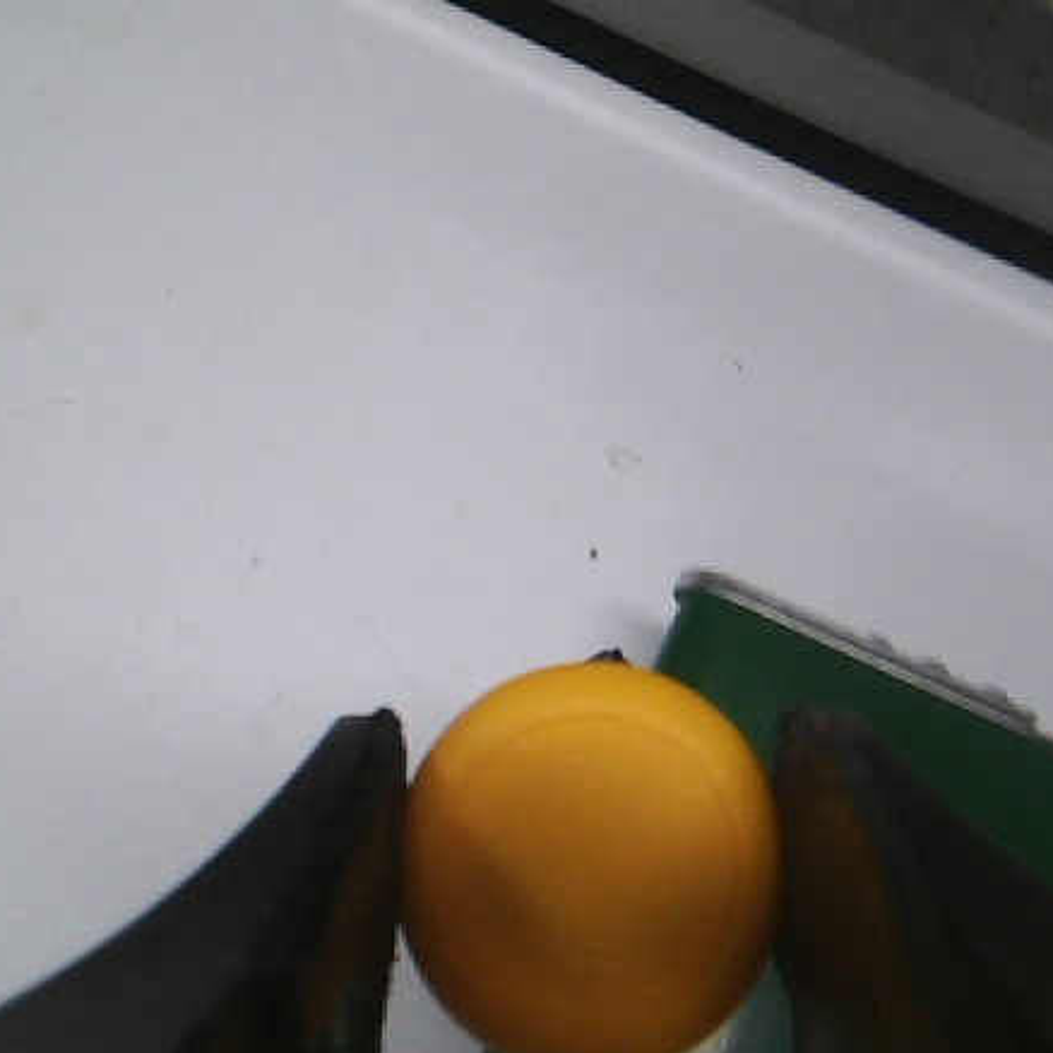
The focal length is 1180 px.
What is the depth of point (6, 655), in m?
0.29
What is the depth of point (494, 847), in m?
0.11
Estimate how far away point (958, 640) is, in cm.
32.8
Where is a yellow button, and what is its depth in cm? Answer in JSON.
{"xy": [592, 852], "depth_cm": 11.3}
